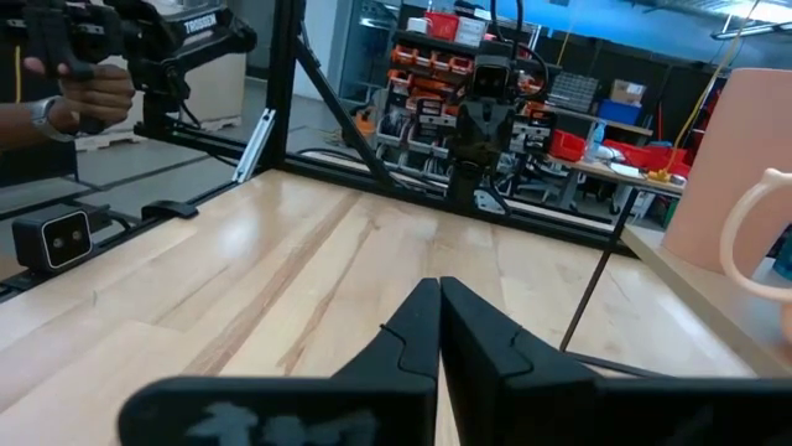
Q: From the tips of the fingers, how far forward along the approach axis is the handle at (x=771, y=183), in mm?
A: 78
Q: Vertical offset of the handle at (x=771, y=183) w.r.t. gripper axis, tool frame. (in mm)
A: up 10
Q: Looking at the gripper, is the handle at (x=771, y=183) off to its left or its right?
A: right
